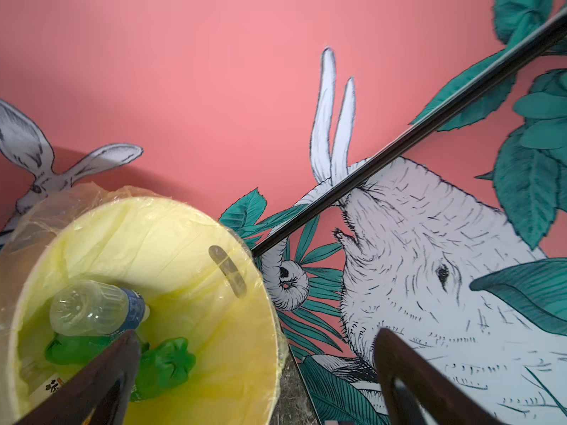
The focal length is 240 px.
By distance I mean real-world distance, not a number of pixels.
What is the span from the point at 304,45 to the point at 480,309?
0.649 meters

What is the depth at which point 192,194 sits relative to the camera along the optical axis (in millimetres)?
477

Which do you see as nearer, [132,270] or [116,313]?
[116,313]

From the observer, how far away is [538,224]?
56.6 centimetres

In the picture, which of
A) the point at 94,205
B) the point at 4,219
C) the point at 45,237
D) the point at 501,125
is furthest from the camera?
the point at 501,125

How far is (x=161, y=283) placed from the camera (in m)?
0.373

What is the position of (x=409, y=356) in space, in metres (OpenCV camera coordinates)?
(0.040, 0.044, 0.085)

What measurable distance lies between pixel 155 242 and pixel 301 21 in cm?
33.7

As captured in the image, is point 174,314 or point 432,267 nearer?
point 174,314

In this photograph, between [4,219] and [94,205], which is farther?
[4,219]

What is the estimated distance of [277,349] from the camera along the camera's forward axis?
29.7 cm

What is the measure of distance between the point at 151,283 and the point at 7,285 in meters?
0.245

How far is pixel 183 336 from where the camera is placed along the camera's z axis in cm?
37.5

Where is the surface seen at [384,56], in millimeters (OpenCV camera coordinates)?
(171, -252, 428)

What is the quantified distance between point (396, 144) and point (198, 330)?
0.650m

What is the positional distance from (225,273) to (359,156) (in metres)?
0.496

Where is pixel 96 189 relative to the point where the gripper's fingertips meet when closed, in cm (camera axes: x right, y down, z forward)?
(-17.1, -6.9, 11.5)

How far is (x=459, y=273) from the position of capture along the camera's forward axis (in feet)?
2.063

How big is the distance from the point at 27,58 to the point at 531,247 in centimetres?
86.5

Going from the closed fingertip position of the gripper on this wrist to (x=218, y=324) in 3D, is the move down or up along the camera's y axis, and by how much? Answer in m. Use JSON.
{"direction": "down", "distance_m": 0.111}

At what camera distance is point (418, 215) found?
68.5cm

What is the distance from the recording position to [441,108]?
64.1 centimetres

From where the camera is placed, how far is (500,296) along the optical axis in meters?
0.589

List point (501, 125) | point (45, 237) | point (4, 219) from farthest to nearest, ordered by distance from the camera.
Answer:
point (501, 125)
point (4, 219)
point (45, 237)

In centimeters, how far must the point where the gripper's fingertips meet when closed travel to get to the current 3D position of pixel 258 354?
23.9

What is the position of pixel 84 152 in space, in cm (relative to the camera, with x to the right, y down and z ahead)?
(-26.7, -7.5, 28.8)

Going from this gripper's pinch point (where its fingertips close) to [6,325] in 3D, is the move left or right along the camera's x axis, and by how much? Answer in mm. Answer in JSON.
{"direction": "left", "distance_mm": 156}
